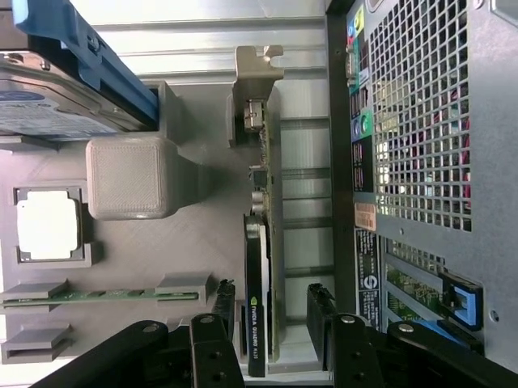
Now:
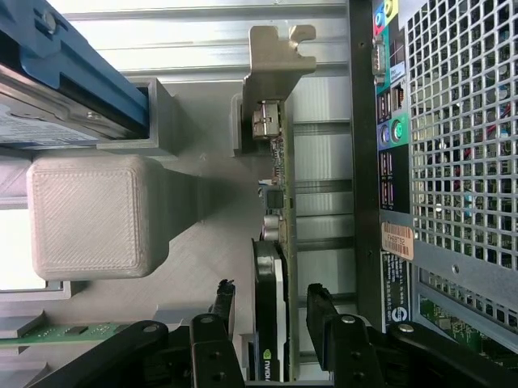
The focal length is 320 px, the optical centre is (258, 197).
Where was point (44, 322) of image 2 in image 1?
[68, 288]
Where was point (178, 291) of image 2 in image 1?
[182, 262]
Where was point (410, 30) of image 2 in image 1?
[372, 42]
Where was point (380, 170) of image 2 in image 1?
[353, 159]
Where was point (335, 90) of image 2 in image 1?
[316, 91]
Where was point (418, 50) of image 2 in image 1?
[377, 58]
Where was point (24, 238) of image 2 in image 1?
[52, 215]
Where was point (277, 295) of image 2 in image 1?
[261, 252]
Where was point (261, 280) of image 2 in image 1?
[248, 241]
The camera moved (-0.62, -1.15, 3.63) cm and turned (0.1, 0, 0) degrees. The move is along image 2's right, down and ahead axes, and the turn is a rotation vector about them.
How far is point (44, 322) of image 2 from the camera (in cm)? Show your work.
In image 1: (68, 288)
Lens distortion: small
Corrected for the turn = (68, 288) rotated by (-0.1, 0, 0) degrees = (68, 289)
Parallax in y = 289 - 322 = -33 px
Pixels from centre = 289 - 197 = 92 px
Depth = (focal length · move down - pixels from centre · move ahead) / parallax = (320 · (-1.15) - 92 · 3.63) / (-33) = (-368 - 333.96) / (-33) = -701.96 / (-33) = 21.3 cm
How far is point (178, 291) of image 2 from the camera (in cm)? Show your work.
In image 1: (182, 262)
Lens distortion: small
Corrected for the turn = (182, 262) rotated by (-0.1, 0, 0) degrees = (182, 263)
Parallax in y = 263 - 291 = -28 px
Pixels from centre = 263 - 197 = 66 px
Depth = (focal length · move down - pixels from centre · move ahead) / parallax = (320 · (-1.15) - 66 · 3.63) / (-28) = (-368 - 239.58) / (-28) = -607.58 / (-28) = 21.7 cm
